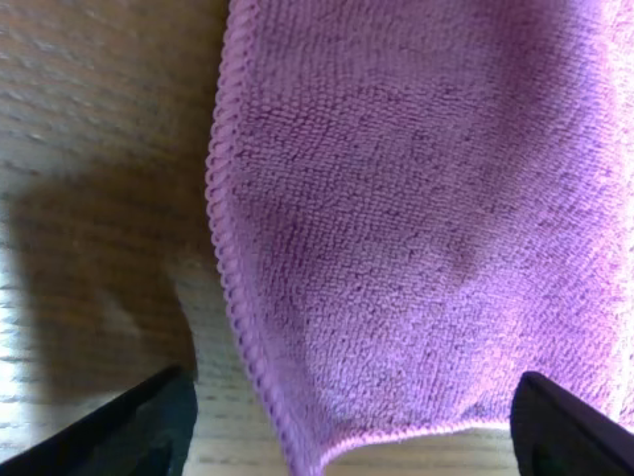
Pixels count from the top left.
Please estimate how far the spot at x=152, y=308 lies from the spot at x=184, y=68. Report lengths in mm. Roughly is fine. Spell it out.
fifty millimetres
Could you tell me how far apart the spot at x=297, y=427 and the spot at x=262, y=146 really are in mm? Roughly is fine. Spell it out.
sixty-five millimetres
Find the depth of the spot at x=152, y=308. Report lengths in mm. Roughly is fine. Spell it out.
ninety-five millimetres
